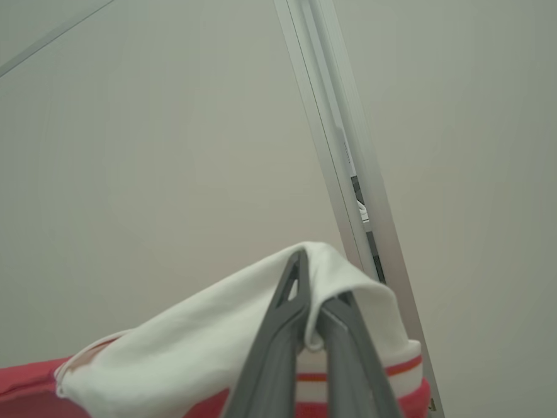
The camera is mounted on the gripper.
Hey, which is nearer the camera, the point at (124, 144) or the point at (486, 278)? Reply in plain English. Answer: The point at (486, 278) is closer to the camera.
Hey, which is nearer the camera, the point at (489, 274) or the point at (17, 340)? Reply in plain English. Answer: The point at (489, 274) is closer to the camera.
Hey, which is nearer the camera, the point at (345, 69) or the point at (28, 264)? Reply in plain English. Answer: The point at (345, 69) is closer to the camera.
